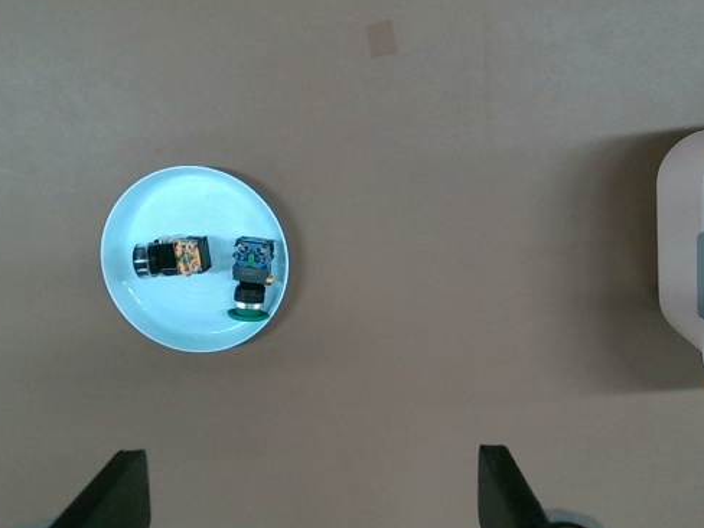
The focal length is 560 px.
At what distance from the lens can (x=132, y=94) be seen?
20.74 inches

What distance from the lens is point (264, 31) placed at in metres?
0.508

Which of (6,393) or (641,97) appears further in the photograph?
(6,393)

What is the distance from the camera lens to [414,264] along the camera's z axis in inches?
21.56

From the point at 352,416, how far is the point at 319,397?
4.0 cm

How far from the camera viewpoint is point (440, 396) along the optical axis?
22.62 inches

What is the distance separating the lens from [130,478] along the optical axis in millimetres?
139

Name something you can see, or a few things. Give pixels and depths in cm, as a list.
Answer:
- green switch (254,276): 53.0 cm
- orange switch (170,257): 52.8 cm
- blue plate (139,306): 56.4 cm

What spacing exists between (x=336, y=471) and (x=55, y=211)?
39.3 cm

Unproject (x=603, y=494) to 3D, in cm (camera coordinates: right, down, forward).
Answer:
(26.3, 24.1, 58.8)

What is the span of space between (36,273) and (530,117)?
1.679 ft

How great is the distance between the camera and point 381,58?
20.01 inches

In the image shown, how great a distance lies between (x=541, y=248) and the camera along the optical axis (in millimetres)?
537

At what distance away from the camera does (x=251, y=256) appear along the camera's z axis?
528 millimetres

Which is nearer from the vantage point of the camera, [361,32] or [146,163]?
[361,32]

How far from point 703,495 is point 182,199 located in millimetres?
611

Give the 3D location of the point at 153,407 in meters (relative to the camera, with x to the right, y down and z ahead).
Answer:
(-0.210, 0.152, 0.594)

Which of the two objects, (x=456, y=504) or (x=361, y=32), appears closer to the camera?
(x=361, y=32)
